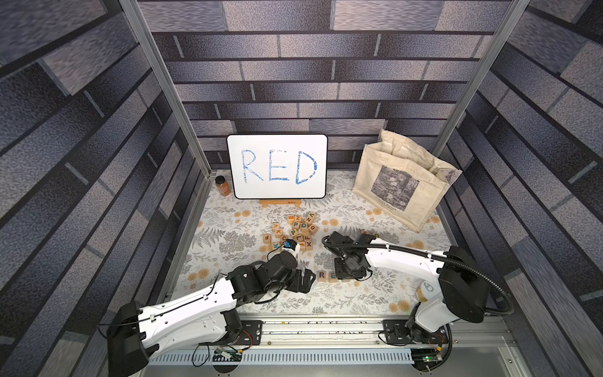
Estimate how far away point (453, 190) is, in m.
1.04
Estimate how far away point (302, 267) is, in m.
0.90
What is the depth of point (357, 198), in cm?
112.1
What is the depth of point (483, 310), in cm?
43.9
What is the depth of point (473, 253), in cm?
91.6
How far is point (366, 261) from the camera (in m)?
0.60
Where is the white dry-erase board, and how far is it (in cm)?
(264, 166), 98.4 cm
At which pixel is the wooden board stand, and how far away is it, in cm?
(297, 203), 105.8 cm
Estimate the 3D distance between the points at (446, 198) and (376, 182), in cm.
39.4
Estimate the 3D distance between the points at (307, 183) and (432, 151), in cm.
66.9
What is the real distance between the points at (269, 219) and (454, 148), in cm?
90.5
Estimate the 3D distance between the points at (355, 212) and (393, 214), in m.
0.17
